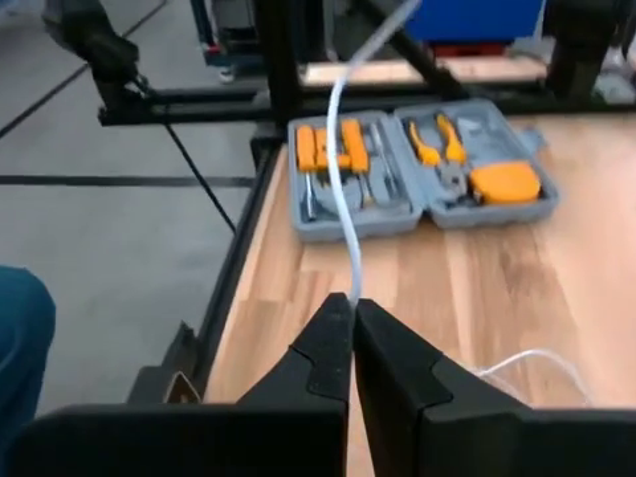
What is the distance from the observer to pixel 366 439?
0.275m

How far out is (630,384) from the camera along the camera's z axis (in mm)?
287

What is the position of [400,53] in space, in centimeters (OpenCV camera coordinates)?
(9.8, -21.8, 50.7)

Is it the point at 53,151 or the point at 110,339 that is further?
the point at 53,151

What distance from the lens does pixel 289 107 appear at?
56.5 centimetres

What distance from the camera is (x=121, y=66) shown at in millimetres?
560

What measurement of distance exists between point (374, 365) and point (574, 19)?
0.538 meters

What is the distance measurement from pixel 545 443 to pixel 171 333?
131.4 cm

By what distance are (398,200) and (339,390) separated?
14.36 inches

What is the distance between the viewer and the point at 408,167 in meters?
0.442

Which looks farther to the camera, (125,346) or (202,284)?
(202,284)

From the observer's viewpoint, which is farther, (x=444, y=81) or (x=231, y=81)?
(x=231, y=81)

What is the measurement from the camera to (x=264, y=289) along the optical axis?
0.372 meters

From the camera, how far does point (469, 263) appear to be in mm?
376

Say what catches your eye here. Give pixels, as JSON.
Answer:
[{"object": "cord", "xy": [354, 270]}]

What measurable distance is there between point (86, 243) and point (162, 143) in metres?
0.654

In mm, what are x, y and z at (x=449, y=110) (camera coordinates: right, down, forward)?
(159, -155, 521)

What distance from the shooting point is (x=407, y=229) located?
398mm
